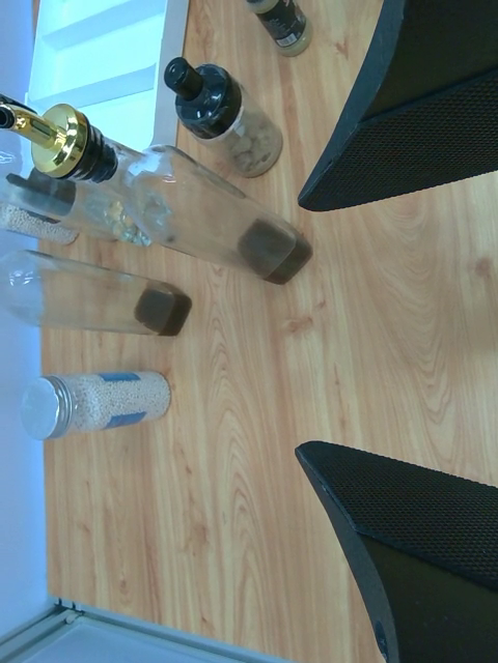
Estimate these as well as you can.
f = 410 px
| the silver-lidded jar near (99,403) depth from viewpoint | 0.392 metres |
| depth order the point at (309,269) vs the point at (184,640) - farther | the point at (184,640) |
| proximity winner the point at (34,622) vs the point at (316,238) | the point at (316,238) |
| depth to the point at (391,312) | 0.364 metres |
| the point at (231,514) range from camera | 0.431 metres |
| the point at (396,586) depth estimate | 0.068 metres |
